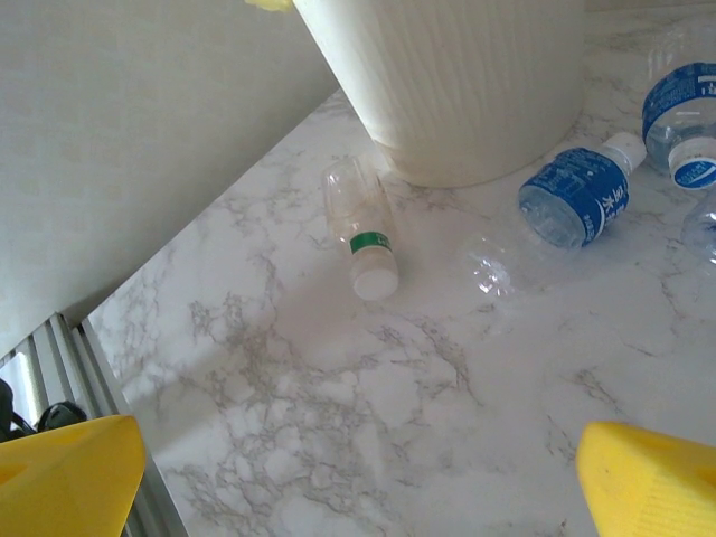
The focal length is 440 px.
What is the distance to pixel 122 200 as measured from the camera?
645 mm

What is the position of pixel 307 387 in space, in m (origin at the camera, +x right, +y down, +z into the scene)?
(-0.042, 0.096, 0.366)

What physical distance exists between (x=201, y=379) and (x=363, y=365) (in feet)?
0.567

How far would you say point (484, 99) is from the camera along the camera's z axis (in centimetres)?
36.5

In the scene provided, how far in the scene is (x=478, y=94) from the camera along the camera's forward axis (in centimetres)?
36.2

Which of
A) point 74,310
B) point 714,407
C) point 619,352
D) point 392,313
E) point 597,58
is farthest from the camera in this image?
point 74,310

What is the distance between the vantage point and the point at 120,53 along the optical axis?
1.890 feet

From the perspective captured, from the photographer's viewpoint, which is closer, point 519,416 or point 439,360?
point 519,416

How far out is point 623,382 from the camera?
0.875ft

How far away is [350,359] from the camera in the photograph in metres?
0.365

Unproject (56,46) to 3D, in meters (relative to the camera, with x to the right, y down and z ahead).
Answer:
(-0.367, -0.275, 0.532)

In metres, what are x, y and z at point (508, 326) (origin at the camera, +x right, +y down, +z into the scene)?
(0.111, 0.040, 0.323)

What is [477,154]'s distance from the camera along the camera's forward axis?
408 mm

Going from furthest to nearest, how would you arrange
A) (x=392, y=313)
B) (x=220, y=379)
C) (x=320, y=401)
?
(x=220, y=379), (x=392, y=313), (x=320, y=401)

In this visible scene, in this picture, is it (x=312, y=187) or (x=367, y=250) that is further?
(x=312, y=187)

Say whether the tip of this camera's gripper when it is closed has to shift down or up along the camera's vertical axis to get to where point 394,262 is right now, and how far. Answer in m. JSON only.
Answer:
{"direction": "up", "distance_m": 0.044}

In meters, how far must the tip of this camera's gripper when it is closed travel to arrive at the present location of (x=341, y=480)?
0.236

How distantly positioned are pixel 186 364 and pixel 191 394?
4.2 cm

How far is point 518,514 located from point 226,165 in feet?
2.132

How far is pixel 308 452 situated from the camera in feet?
1.074

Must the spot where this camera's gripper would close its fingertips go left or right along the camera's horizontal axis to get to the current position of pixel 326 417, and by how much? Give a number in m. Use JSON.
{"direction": "left", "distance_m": 0.025}

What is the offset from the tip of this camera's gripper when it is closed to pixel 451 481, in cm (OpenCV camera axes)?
(5.8, 9.4, 18.0)

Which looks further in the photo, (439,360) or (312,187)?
(312,187)

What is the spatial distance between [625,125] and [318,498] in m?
0.409

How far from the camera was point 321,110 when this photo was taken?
27.36 inches

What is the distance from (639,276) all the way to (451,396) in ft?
0.509

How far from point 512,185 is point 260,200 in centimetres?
33.4
